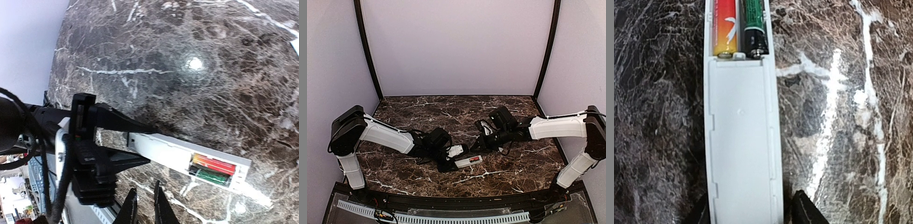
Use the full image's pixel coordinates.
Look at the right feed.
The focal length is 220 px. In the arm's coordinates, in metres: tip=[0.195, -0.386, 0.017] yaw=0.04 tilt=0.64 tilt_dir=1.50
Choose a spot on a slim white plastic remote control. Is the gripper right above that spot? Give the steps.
Slim white plastic remote control: pixel (742, 123)
Going straight down, the gripper lands at: (754, 201)
Offset right in the picture ≈ -0.006 m
Offset up in the picture ≈ 0.036 m
Picture right, in the arm's axes = (cos(yaw), sin(yaw)) = (cos(0.04), sin(0.04)) = (0.999, 0.040)
Picture up, in the arm's axes = (-sin(yaw), cos(yaw)) = (-0.040, 0.999)
Move = offset right · picture right + offset up · picture up = -0.006 · (0.999, 0.040) + 0.036 · (-0.040, 0.999) = (-0.007, 0.036) m
New position = tip + move = (0.195, -0.386) + (-0.007, 0.036) = (0.188, -0.350) m
Distance to move = √((-0.007)² + 0.036²) = 0.037 m
Lined up (within 0.02 m)? 0.037 ≥ 0.02, so no
